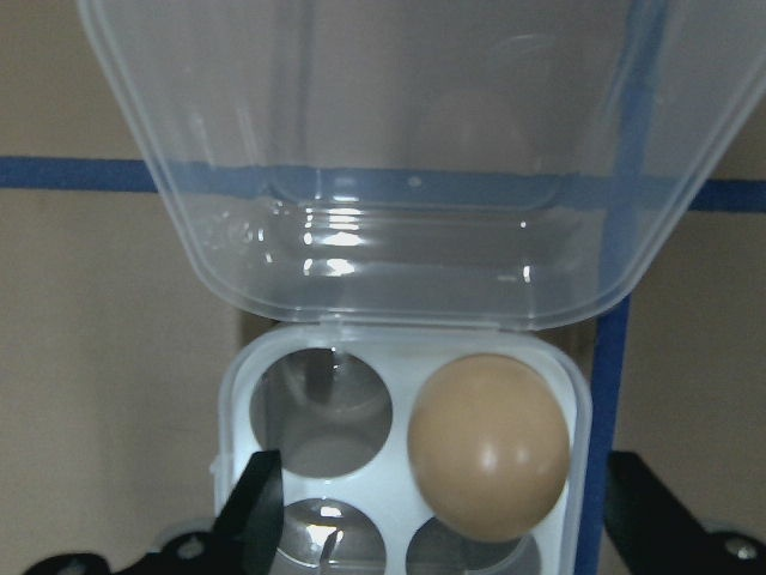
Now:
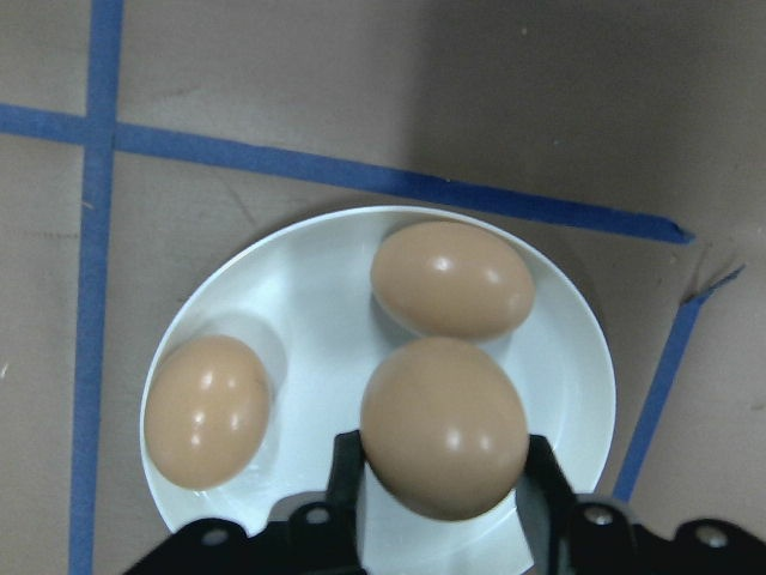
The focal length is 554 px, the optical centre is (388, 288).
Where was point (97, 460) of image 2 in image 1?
out of view
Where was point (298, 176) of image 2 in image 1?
out of view
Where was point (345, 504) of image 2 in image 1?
on the gripper
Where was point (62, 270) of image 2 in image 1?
out of view
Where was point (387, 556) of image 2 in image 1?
out of view
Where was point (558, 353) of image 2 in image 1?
out of view
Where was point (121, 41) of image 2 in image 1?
out of view
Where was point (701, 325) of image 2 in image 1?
out of view
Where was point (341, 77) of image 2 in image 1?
out of view
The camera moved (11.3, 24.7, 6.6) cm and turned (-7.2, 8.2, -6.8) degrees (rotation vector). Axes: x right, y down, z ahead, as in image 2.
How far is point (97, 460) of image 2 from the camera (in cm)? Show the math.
Match in image 1: out of view, so can't triangulate
Estimated depth ≈ 22.1 cm
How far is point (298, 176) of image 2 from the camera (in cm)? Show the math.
Match in image 1: out of view, so can't triangulate
Estimated depth ≈ 19.6 cm
